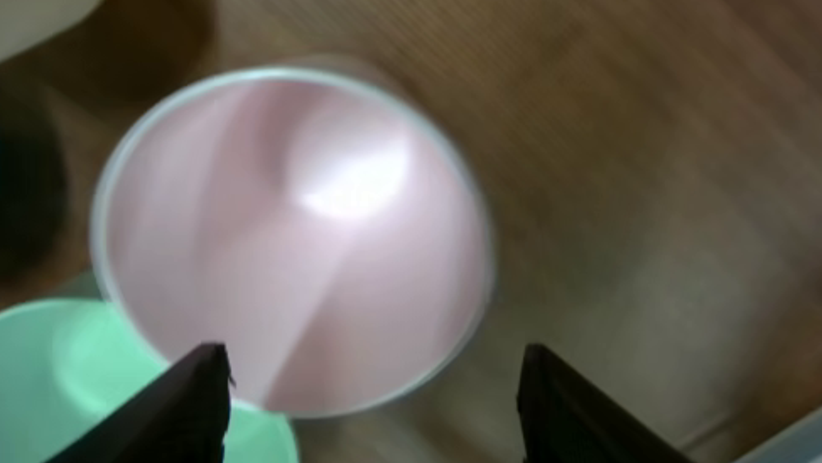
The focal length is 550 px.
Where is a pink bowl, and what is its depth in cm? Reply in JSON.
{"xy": [292, 242], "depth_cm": 17.2}
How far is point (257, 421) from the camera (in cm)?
22.1
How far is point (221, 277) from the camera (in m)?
0.14
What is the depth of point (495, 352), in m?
0.21
